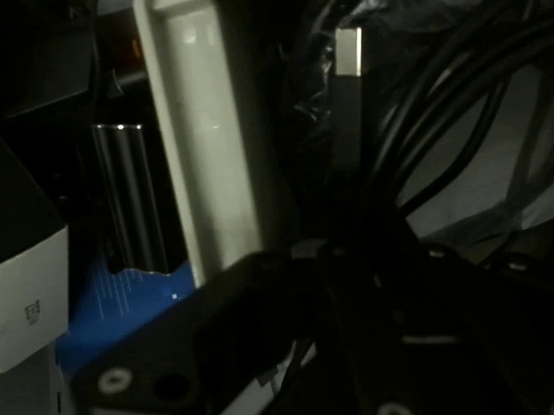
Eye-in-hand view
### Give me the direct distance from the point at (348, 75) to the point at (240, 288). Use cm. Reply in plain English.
Taking depth into account, the point at (348, 75) and the point at (240, 288) are 7.4cm apart.

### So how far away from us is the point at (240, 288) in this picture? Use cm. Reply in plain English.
From the lens, the point at (240, 288) is about 10.8cm away.

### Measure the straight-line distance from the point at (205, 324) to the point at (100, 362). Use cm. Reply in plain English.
The direct distance between the point at (205, 324) and the point at (100, 362) works out to 2.0cm.

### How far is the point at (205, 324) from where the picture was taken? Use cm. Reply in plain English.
The point at (205, 324) lies at roughly 9.5cm from the camera.

